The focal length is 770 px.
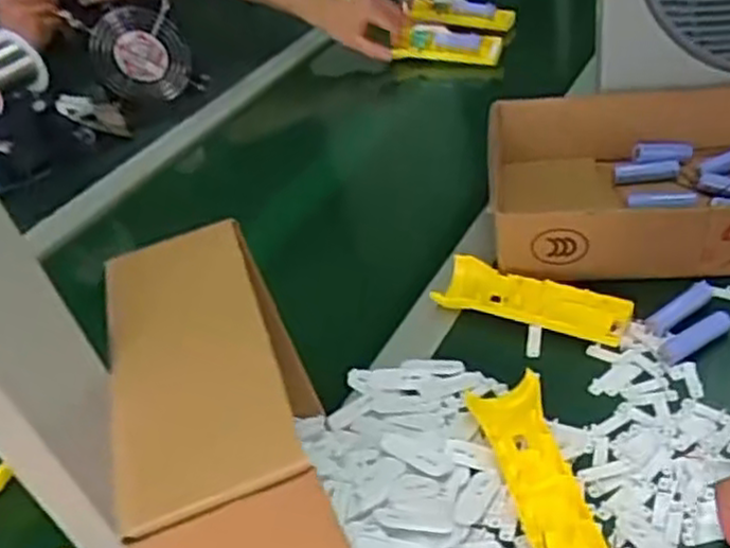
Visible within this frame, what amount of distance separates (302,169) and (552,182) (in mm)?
640

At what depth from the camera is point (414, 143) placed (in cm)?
124.8

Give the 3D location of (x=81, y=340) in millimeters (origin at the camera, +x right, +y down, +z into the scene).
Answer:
(-109, 29, 332)

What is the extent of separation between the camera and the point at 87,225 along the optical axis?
903 millimetres

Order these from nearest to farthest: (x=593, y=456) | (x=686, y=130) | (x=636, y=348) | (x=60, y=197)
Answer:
(x=593, y=456) → (x=636, y=348) → (x=686, y=130) → (x=60, y=197)

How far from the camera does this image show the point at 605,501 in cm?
46.0

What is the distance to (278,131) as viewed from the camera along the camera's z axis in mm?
1309

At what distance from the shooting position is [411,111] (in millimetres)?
1179

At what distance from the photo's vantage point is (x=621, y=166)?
736 mm

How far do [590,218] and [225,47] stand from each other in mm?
1065

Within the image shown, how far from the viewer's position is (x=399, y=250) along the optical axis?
1496 millimetres

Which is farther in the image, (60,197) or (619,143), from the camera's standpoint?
(60,197)

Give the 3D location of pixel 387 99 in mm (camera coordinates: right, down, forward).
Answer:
(43, -246, 1168)

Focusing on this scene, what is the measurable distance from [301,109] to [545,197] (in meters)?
0.543

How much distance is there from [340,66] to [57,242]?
1.511 feet

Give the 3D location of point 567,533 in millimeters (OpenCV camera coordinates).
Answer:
(123, 158, 436)

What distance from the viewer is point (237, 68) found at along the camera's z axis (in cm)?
155.5

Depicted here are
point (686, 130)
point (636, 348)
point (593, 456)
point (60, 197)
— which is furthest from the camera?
point (60, 197)

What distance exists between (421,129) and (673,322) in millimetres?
704

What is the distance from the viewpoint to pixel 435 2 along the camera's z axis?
3.664ft

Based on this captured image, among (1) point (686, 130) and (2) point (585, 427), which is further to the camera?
(1) point (686, 130)

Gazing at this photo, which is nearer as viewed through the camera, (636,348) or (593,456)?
(593,456)

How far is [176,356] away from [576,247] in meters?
0.373
